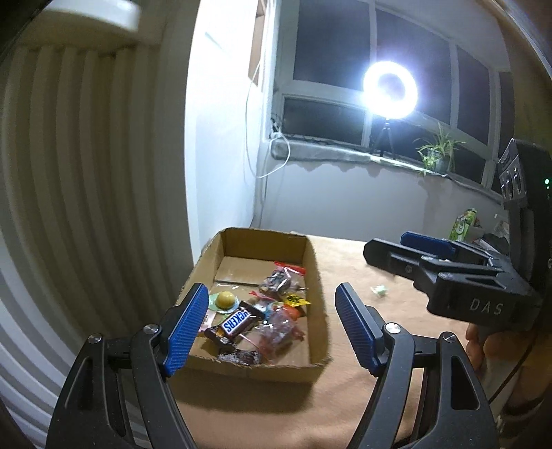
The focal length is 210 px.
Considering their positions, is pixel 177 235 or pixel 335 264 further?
pixel 335 264

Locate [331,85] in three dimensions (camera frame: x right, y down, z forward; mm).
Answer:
(452, -1086, 1288)

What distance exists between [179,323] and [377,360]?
84mm

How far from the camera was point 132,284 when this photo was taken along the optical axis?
1.004 ft

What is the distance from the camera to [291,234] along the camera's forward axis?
39.2 cm

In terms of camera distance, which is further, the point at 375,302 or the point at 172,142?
the point at 375,302

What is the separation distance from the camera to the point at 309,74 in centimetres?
127.0

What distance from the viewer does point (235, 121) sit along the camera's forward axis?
1.380ft

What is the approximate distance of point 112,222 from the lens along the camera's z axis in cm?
25.1

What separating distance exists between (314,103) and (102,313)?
169.5cm

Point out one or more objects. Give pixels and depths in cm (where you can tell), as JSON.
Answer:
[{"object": "yellow round candy", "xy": [224, 298], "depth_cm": 29.4}, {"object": "small green candy", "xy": [378, 289], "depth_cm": 34.8}, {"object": "ribbed radiator", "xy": [86, 207]}, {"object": "potted plant", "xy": [435, 151], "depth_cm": 72.7}, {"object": "ring light", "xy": [389, 91]}, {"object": "green carton", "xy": [464, 224]}]

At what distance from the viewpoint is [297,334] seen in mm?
254

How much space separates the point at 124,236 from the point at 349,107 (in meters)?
1.673

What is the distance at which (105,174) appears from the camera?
0.219 meters

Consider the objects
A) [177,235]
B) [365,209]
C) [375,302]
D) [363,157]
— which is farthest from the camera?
[365,209]

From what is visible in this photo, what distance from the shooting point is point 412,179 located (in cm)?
81.7

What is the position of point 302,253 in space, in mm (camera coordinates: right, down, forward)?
(60, 45, 402)

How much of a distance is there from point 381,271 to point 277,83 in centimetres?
149.1
